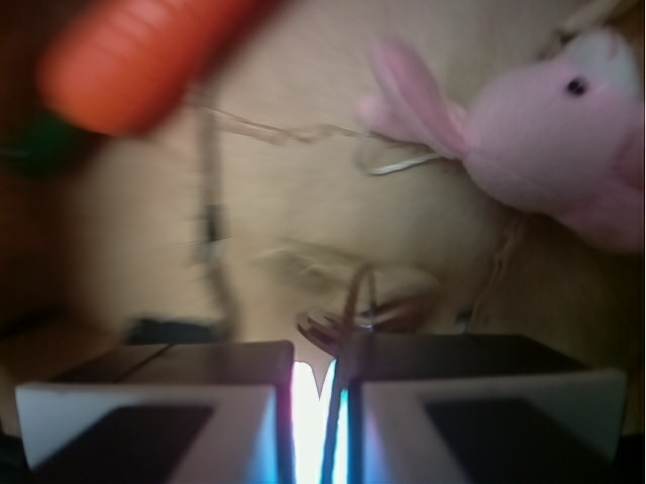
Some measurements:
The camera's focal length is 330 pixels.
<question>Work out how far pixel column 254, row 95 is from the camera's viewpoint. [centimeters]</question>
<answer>11.0 cm</answer>
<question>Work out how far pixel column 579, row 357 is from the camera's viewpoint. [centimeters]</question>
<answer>11.1 cm</answer>
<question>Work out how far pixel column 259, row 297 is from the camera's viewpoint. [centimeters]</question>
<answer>13.3 cm</answer>
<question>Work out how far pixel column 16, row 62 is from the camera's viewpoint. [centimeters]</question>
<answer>12.1 cm</answer>
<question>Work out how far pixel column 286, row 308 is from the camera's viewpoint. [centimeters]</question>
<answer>13.2 cm</answer>
